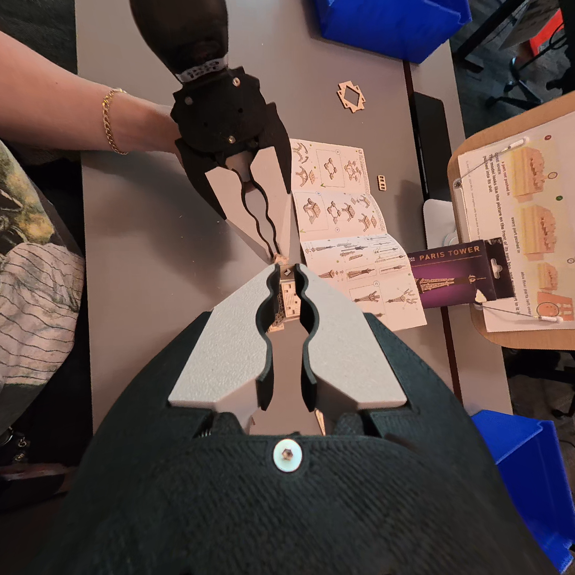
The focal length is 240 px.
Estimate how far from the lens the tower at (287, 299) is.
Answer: About 33.0 centimetres.
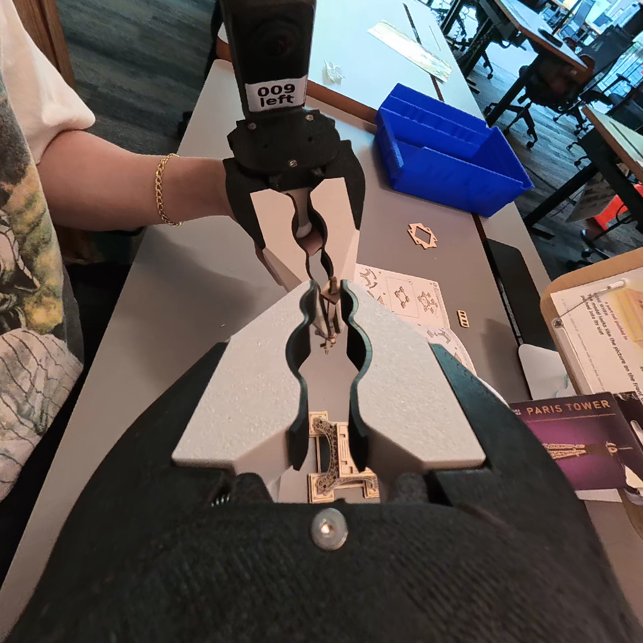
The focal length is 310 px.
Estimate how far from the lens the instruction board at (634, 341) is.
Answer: About 36.0 centimetres.
